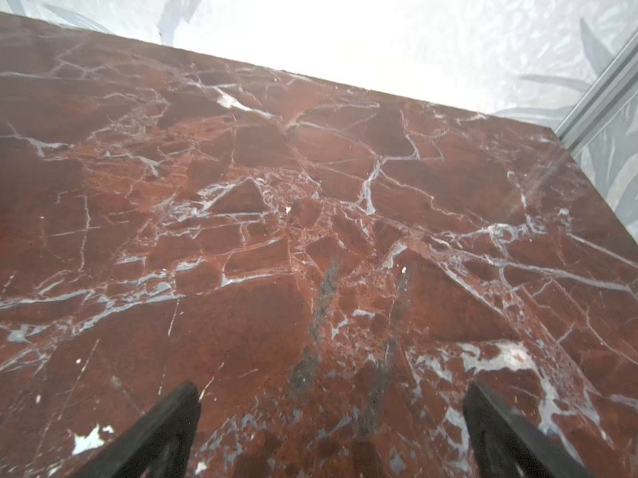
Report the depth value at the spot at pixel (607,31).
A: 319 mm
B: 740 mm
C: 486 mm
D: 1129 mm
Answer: A
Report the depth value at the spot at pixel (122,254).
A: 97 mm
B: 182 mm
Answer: B
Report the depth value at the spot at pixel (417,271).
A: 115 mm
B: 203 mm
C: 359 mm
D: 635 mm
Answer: B
